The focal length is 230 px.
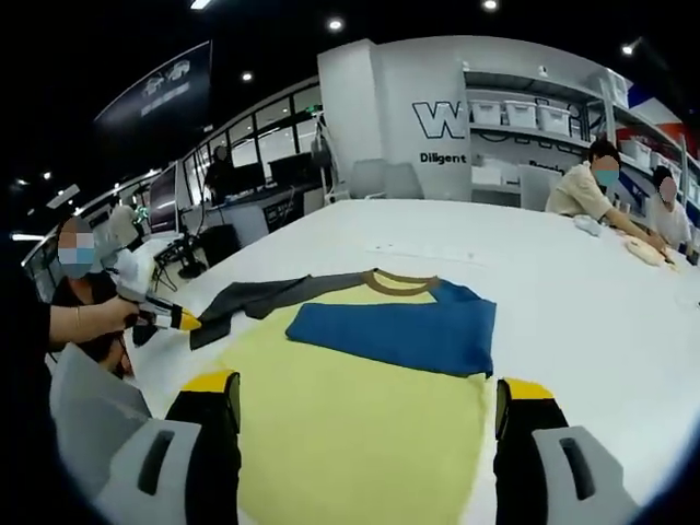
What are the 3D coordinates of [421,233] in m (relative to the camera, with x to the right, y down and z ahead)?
(0.168, -0.118, 0.645)

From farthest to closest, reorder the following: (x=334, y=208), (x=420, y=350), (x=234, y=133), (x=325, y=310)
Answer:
1. (x=234, y=133)
2. (x=334, y=208)
3. (x=325, y=310)
4. (x=420, y=350)

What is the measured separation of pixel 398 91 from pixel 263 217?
210.4 centimetres

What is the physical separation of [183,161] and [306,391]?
700.5 centimetres

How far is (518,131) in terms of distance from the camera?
4.332 ft

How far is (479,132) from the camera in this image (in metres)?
1.927

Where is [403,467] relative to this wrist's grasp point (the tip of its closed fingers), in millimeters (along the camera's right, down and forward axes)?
(24, 118, 23)

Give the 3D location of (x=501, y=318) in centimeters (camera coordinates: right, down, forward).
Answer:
(21.0, 6.7, 30.2)

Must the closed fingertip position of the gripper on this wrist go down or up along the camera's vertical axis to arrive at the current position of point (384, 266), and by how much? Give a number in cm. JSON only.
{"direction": "up", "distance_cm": 7.3}

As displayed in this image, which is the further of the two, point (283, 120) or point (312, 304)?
point (283, 120)

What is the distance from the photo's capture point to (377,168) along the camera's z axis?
2.065 meters

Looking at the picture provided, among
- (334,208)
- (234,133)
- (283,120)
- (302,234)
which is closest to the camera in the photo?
(302,234)

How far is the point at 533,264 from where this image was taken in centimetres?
42.4

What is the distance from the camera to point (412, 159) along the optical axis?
94.69 inches

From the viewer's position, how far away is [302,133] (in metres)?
3.210

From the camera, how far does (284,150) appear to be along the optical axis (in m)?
3.460

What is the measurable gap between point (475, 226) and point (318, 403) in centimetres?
65.8

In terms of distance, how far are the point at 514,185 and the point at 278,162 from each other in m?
3.400

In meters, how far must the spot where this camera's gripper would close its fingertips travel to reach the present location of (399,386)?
0.131

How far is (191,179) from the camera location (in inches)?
178.08

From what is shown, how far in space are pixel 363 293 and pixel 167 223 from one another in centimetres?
70.3

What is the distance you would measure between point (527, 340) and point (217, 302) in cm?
56.5

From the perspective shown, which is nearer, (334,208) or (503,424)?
(503,424)

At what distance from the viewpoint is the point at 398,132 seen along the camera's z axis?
230.8 cm

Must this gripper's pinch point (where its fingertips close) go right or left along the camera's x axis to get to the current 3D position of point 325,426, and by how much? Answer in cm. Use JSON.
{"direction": "left", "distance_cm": 5.0}

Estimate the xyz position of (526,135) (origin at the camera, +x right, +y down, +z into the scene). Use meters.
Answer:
(1.619, -1.384, 1.543)

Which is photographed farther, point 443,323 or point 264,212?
point 264,212
